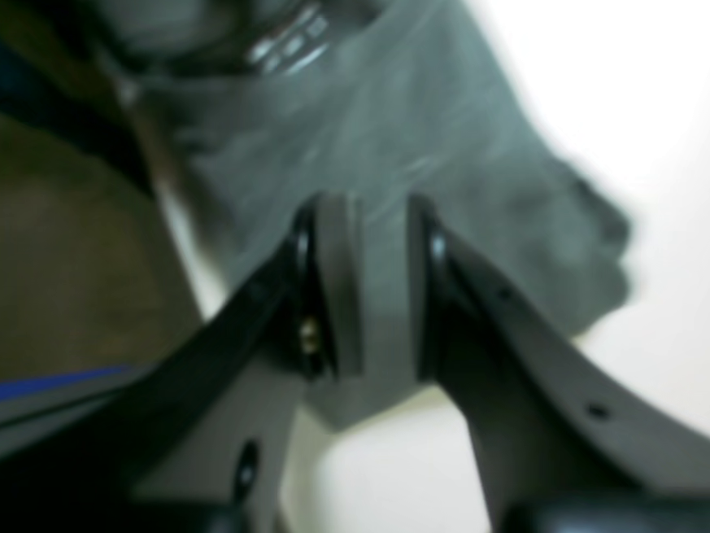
Need depth of the surface at column 133, row 201 from the camera.
Answer: It's roughly 109.7 cm from the lens.
i need the depth for the surface at column 546, row 142
Answer: Around 19.6 cm.
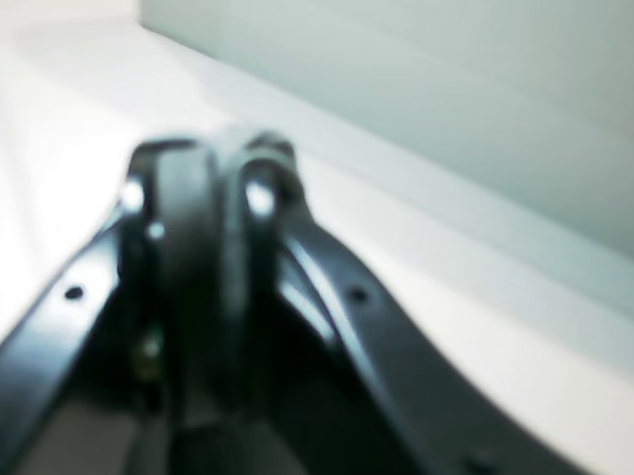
Need depth of the surface at column 504, row 274 from the camera.
Answer: It's roughly 53.8 cm from the lens.
i need the depth for the surface at column 45, row 186
Answer: Around 48.6 cm.
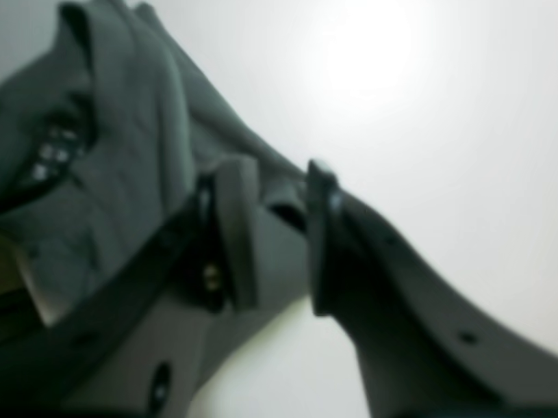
Need depth of the surface at column 313, row 1 from the camera.
Answer: It's roughly 24.0 cm from the lens.
i need the depth for the surface at column 378, row 178
Answer: Around 24.2 cm.
